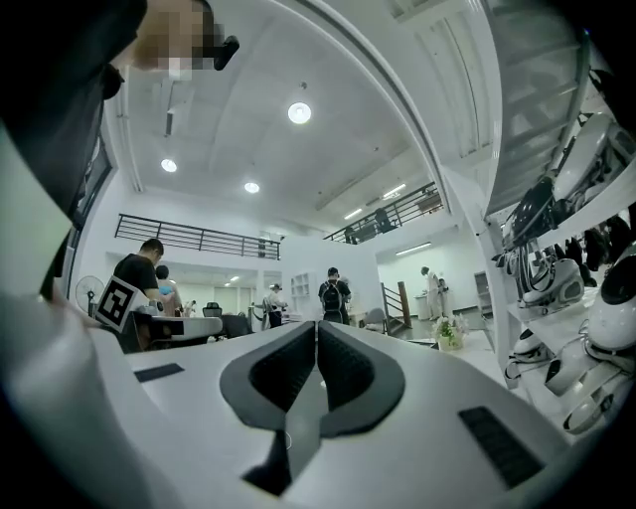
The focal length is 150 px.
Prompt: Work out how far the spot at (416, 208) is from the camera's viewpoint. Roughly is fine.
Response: 401 cm.

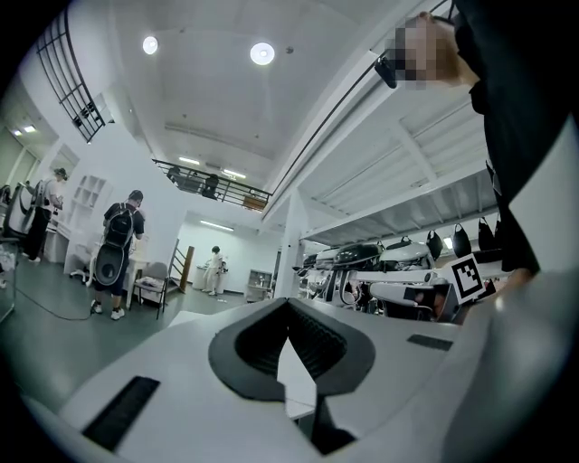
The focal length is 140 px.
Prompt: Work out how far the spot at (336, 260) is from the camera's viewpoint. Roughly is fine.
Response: 96 cm.

